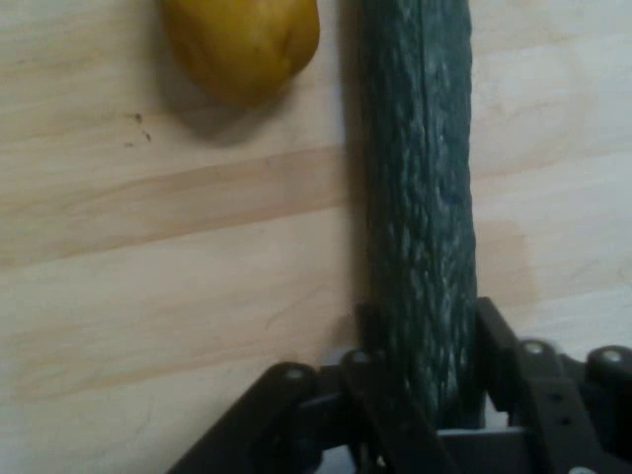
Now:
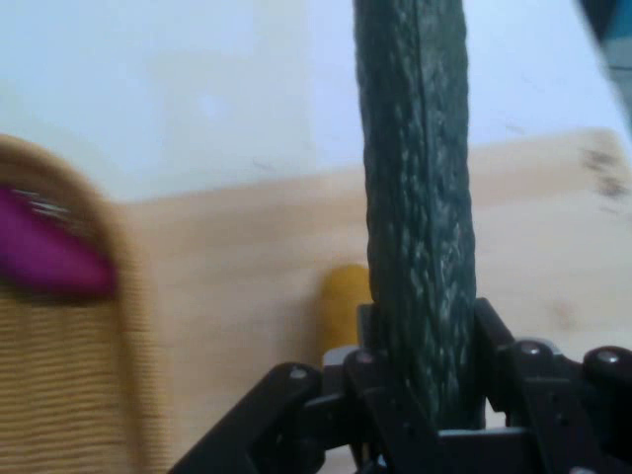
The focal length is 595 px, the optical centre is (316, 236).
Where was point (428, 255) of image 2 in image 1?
moved
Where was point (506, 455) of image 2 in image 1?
on the gripper
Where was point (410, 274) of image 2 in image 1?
moved
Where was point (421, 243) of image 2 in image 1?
moved
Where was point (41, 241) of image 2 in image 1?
out of view
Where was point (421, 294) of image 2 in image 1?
moved
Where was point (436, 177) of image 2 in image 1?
moved
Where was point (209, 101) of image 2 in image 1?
out of view
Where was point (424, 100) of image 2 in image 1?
moved
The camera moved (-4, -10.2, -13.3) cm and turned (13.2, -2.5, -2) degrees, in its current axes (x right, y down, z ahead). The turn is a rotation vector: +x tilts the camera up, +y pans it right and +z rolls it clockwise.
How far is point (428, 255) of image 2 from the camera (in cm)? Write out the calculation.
In image 1: it moved, so can't triangulate
Depth by eye ~ 15.3 cm
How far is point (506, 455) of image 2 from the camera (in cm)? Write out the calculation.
In image 1: it moves with the camera, so can't triangulate
Depth by eye ~ 10.8 cm
